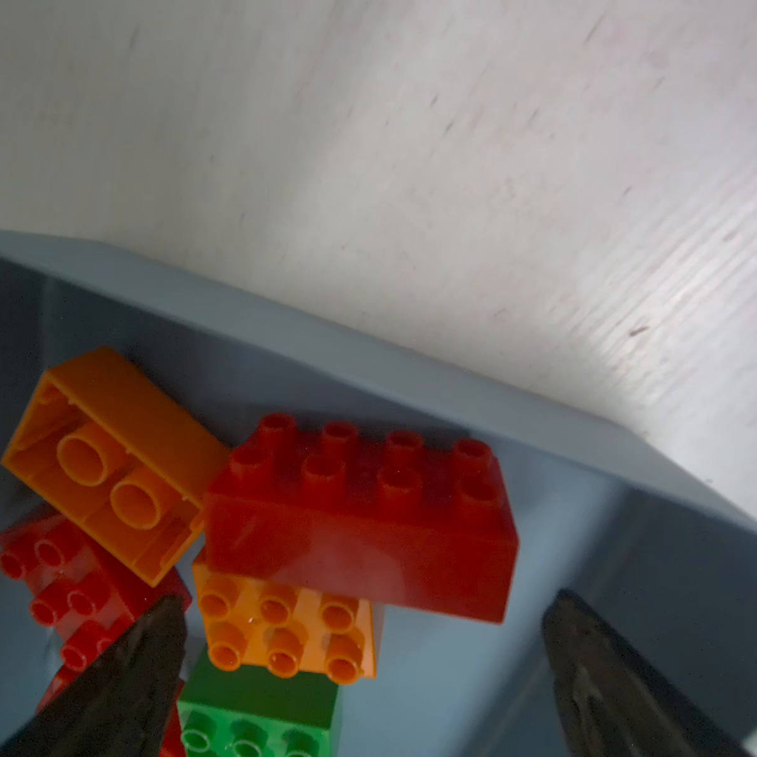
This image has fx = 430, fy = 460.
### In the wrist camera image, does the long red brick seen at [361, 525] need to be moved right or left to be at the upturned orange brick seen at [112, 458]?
left

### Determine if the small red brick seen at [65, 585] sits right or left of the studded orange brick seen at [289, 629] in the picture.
left

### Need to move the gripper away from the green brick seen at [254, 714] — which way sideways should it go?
right

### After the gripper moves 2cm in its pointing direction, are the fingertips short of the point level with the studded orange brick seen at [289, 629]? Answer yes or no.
No.

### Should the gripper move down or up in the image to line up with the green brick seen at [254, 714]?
down

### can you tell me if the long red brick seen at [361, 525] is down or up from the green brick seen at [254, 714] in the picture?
up

